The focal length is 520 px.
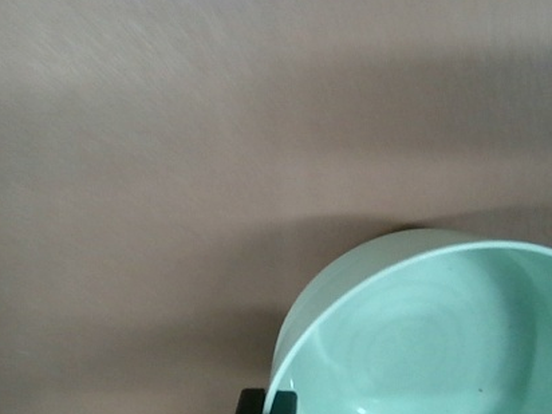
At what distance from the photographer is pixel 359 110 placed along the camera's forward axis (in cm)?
17.6

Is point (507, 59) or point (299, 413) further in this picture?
point (299, 413)

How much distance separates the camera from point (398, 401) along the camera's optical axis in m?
0.198

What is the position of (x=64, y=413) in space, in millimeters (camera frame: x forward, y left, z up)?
(219, 90, -88)

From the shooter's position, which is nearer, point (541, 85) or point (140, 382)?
point (541, 85)

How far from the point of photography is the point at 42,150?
19.0 centimetres

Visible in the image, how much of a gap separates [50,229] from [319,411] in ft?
0.404

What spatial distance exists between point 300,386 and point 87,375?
0.090 metres

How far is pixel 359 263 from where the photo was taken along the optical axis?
0.527ft

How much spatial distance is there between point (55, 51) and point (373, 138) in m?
0.111

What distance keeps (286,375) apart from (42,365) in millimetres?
105

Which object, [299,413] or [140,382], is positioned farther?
[140,382]

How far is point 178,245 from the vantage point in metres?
0.194

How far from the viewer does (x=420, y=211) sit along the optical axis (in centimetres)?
18.3

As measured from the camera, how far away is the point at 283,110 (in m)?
0.178

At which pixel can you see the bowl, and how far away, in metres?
(470, 379), 0.193 metres

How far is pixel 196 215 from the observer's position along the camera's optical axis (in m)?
0.191

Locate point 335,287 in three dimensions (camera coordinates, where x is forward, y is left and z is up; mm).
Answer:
(154, -18, -24)
